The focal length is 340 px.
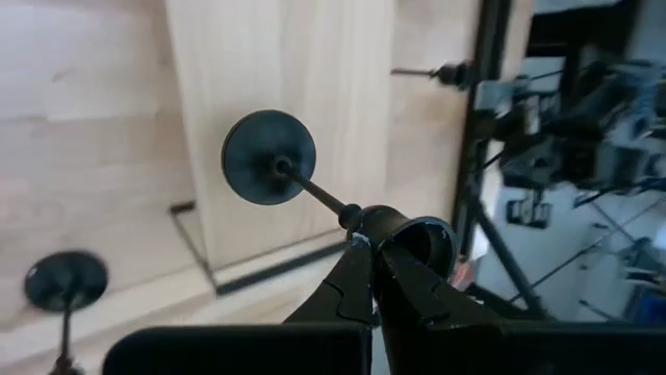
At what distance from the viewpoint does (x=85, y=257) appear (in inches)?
13.77

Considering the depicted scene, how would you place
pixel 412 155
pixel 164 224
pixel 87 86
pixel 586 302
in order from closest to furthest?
pixel 87 86, pixel 164 224, pixel 412 155, pixel 586 302

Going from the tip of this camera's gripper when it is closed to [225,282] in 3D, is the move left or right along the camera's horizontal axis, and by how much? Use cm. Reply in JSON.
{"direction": "left", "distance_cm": 9.5}

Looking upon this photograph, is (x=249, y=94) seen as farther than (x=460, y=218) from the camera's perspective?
No

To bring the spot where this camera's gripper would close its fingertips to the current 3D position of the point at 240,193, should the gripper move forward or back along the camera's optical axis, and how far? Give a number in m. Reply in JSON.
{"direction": "forward", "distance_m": 0.124}

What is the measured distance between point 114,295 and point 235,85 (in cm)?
29.6

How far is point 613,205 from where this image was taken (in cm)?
451.0

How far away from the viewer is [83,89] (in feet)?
1.019

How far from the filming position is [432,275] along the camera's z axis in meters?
0.076

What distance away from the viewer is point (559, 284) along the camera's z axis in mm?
4249

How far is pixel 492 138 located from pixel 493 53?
0.161 metres

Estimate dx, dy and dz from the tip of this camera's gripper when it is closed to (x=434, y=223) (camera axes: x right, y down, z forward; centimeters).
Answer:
(2.3, -0.8, 0.2)

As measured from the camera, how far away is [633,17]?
725mm

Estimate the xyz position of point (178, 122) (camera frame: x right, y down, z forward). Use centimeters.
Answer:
(-17.2, -7.5, 36.7)

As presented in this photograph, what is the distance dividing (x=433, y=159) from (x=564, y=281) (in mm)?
4798

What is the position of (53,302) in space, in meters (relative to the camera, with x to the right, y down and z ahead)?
(-0.286, 0.113, 0.338)

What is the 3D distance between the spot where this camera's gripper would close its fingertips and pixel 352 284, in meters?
0.038

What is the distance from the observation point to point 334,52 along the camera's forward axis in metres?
0.288

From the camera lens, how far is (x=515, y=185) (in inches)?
18.17

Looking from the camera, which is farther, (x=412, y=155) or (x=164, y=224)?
(x=412, y=155)

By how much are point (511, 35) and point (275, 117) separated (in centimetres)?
64.8

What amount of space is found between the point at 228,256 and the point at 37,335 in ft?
0.809

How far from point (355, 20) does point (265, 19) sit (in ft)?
0.278

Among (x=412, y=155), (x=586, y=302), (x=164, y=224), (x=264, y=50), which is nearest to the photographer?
(x=264, y=50)

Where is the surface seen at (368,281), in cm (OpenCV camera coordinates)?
(0.7, 2.0, 7.5)

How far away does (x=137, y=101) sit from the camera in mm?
339

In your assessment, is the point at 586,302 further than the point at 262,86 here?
Yes
